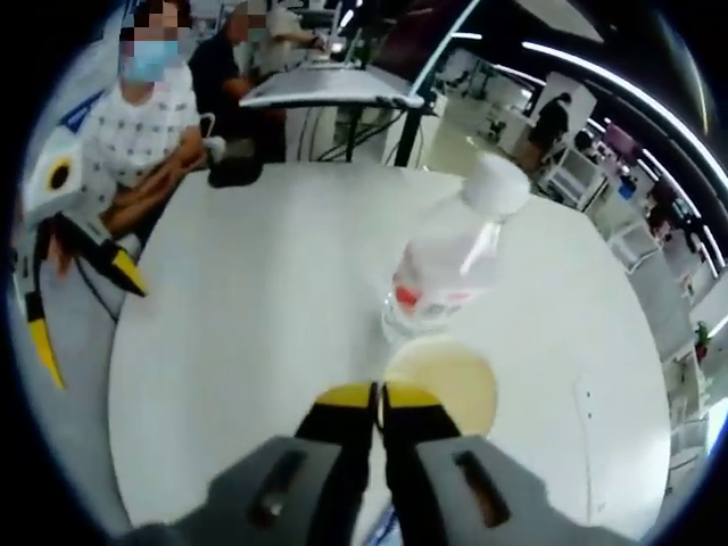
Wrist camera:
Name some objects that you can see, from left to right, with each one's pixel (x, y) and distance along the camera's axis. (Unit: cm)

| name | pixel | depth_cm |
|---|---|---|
| black computer mouse | [231, 172] | 31.3 |
| clear plastic bottle | [451, 261] | 12.4 |

